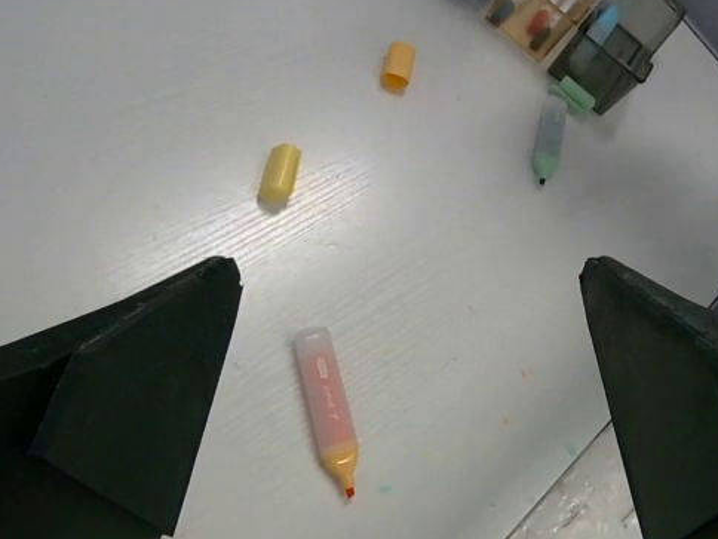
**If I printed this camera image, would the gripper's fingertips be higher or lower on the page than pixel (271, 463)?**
Higher

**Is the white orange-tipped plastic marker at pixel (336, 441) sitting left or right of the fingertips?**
Left

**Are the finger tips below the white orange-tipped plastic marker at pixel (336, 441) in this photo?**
No

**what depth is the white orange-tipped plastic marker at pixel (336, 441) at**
34.7 centimetres

